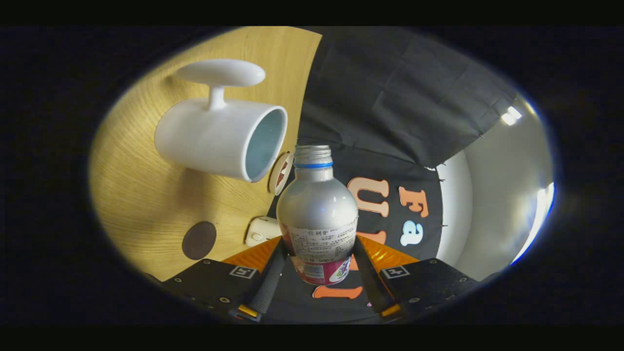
- Which is horizontally closer to the image's right edge, the bottle @ (316, 210) or the white cup @ (219, 141)? Format: JSON
- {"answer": "the bottle"}
- Suppose a light puff of air blows the bottle @ (316, 210) slightly toward the camera's right. Do the bottle @ (316, 210) and the white cup @ (219, 141) end up closer together or further apart? Format: JSON
- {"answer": "further apart"}
